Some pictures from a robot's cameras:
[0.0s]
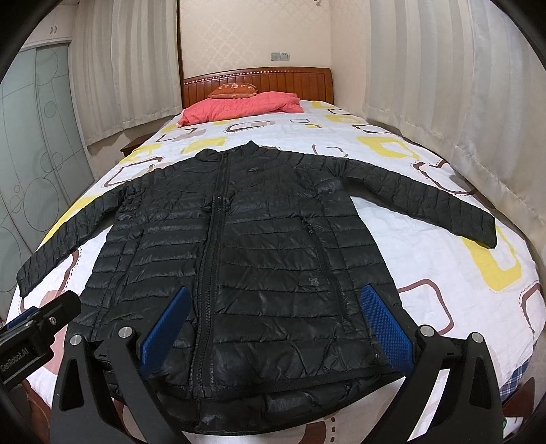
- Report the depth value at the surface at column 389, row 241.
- 323 mm.
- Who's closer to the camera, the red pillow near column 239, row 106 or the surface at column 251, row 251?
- The surface at column 251, row 251.
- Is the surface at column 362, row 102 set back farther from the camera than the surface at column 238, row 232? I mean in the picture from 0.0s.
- Yep.
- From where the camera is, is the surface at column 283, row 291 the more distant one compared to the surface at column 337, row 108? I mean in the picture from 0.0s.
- Nope.
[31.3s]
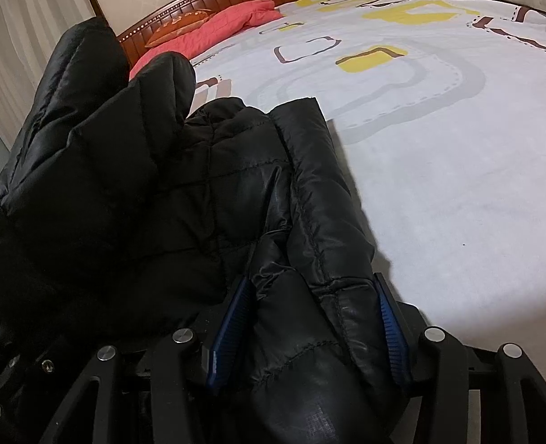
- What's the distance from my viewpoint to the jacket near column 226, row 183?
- 137 mm.
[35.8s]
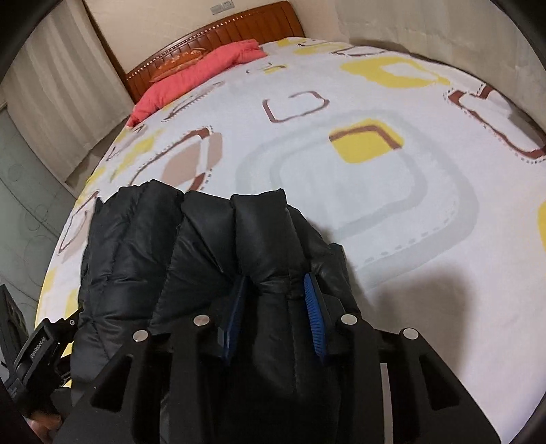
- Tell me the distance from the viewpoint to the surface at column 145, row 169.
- 394 mm.
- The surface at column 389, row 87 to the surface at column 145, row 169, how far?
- 535 mm.
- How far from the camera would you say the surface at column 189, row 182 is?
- 284 mm.
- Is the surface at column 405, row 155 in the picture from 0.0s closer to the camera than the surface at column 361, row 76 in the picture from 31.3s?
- Nope.
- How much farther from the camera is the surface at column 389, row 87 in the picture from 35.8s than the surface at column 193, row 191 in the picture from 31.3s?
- 143 mm.
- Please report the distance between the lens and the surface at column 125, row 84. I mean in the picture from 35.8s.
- 991 mm.
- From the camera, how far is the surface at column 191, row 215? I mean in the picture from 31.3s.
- 130 mm.
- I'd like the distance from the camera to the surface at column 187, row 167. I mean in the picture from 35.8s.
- 315 mm.
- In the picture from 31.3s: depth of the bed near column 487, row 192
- 110 mm.
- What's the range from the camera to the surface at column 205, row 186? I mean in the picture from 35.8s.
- 262 mm.
